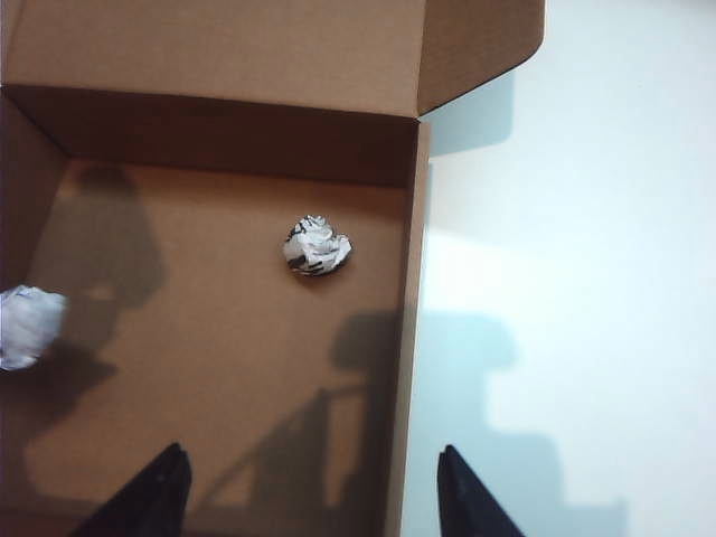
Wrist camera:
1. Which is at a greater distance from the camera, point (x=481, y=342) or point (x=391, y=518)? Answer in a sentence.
Point (x=481, y=342) is the more distant one.
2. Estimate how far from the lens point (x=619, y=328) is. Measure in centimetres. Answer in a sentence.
Its depth is about 25.5 centimetres.
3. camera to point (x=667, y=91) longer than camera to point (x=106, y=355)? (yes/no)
Yes.
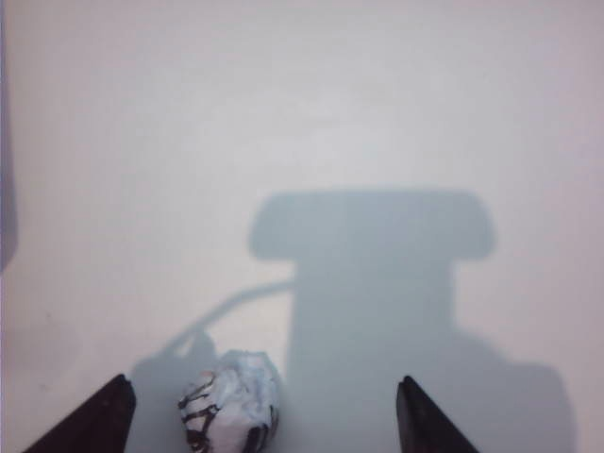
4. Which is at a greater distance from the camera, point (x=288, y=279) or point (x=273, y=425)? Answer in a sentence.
Point (x=288, y=279) is the more distant one.
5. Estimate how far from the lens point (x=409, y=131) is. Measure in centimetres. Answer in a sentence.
Its depth is about 16.2 centimetres.
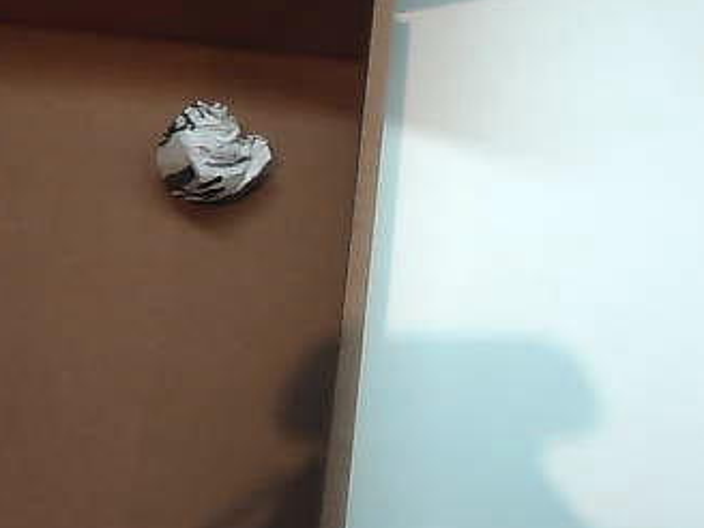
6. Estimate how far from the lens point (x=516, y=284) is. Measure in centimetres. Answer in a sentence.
Its depth is about 30.2 centimetres.
